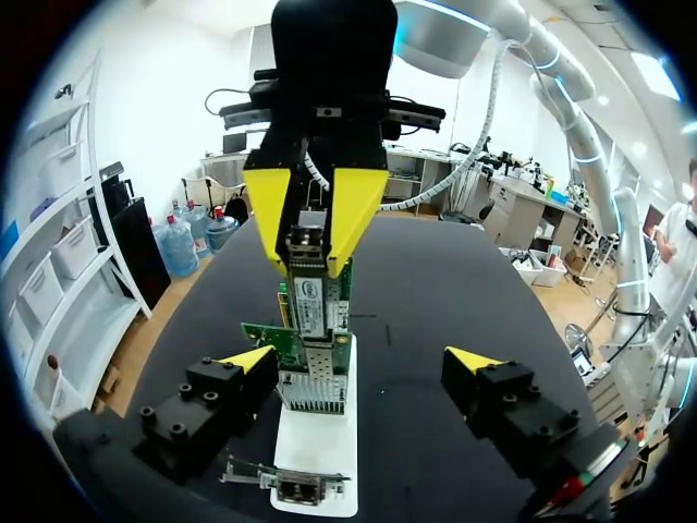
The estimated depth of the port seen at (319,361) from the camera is 12.7 cm.
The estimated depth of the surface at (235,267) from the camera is 40.0 cm.
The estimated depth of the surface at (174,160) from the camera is 154.8 cm.
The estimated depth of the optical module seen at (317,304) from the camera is 10.3 cm.
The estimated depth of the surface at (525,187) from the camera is 172.0 cm.
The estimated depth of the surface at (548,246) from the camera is 169.2 cm.
